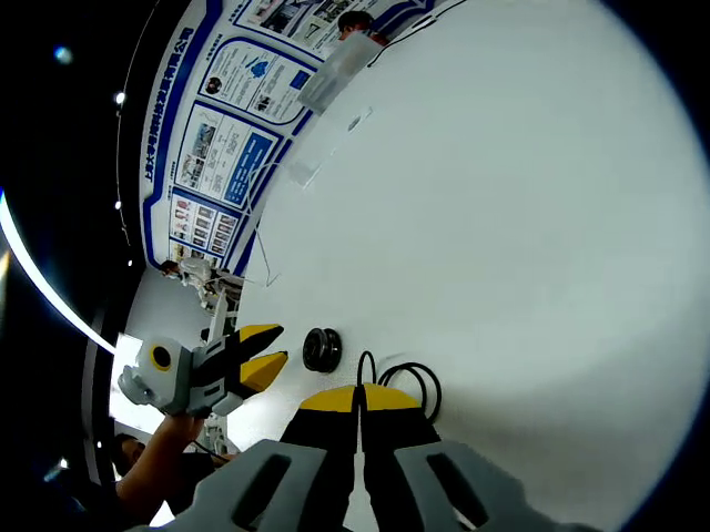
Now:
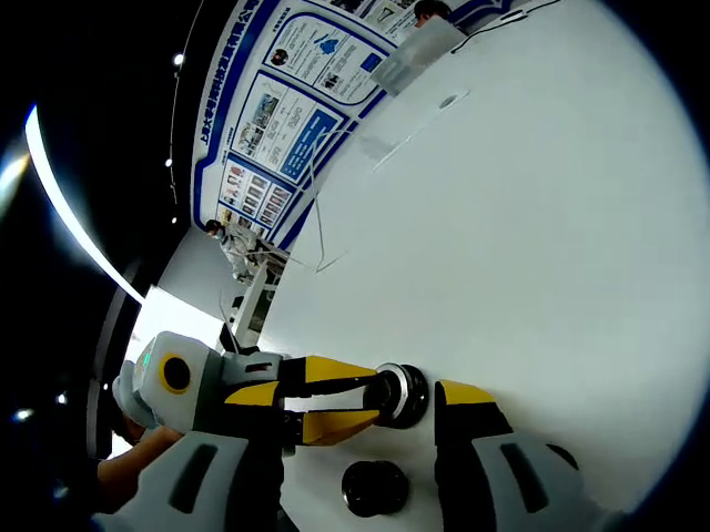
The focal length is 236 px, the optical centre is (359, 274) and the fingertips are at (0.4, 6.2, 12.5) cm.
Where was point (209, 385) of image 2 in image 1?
[184, 366]
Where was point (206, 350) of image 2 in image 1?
[180, 346]
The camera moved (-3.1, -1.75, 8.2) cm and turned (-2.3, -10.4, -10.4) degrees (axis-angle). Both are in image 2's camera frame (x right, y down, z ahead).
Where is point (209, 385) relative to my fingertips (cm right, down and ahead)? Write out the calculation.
In image 1: (184, 366)
Lens distortion: too large to triangulate
Depth ≈ 13.6 cm
Right of the camera ≈ -11.3 cm
Down from the camera ≈ 8.3 cm
From the fingertips = (right, down, depth) - fingertips = (-11.3, 8.3, 13.6) - (0.4, 6.2, 12.5) = (-11.7, 2.1, 1.1) cm
Would the fingertips close on that exact spot? no
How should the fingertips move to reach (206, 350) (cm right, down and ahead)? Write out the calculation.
In image 1: (180, 346)
Lens distortion: too large to triangulate
Depth ≈ 14.5 cm
Right of the camera ≈ -11.6 cm
Down from the camera ≈ 5.8 cm
From the fingertips = (right, down, depth) - fingertips = (-11.6, 5.8, 14.5) - (0.4, 6.2, 12.5) = (-12.0, -0.4, 2.0) cm
Would the fingertips close on that exact spot? no
